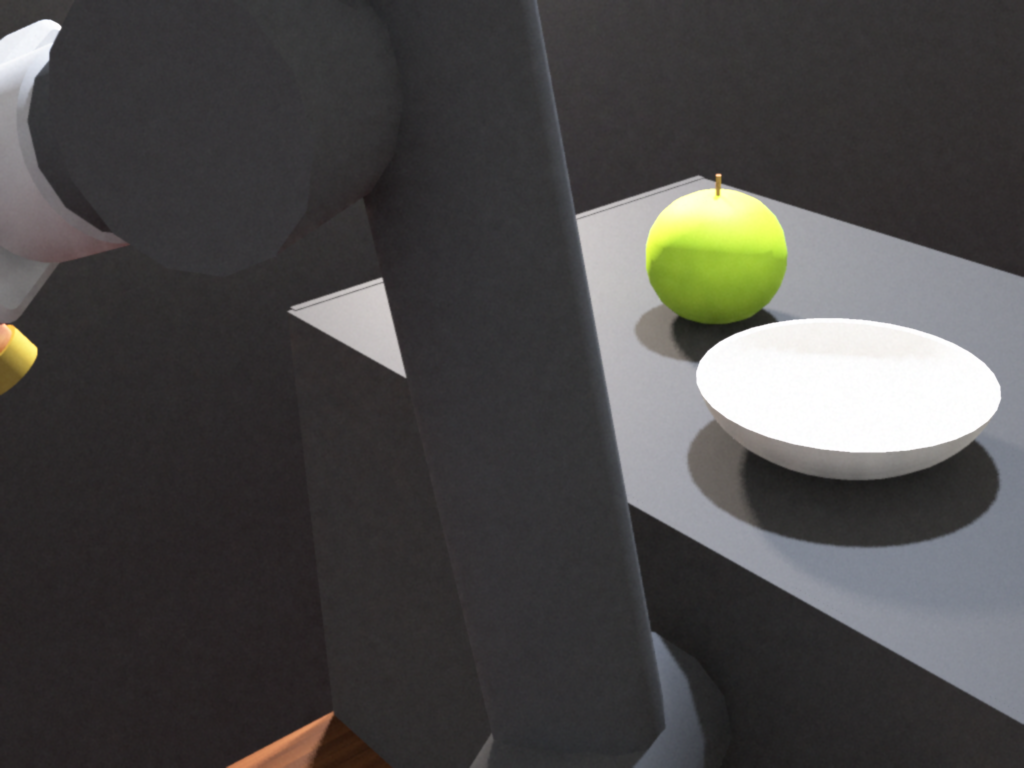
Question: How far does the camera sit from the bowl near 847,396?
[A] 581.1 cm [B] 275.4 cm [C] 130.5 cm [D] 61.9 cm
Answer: D

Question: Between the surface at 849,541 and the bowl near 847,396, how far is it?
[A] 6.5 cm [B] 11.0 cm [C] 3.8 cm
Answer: B

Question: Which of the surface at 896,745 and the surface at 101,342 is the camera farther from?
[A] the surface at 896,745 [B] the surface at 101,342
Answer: B

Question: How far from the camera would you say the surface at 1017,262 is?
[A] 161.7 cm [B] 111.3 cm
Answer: A

